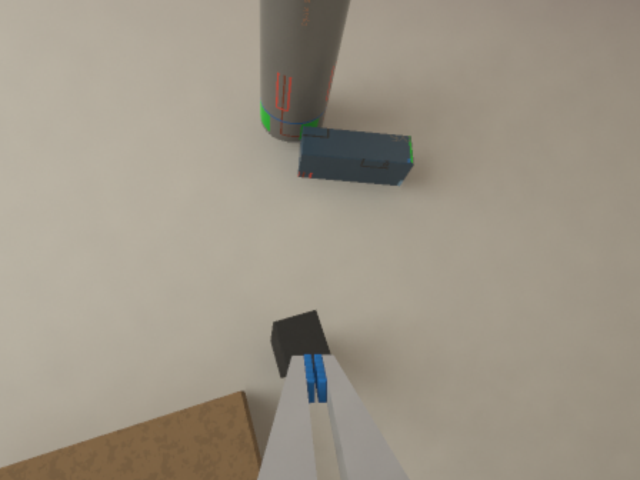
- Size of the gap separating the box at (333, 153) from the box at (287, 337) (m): 0.119
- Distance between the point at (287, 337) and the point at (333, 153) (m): 0.144
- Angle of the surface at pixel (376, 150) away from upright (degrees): 90
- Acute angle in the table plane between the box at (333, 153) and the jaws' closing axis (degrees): 5
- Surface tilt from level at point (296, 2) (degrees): 90
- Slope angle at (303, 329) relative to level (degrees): 0
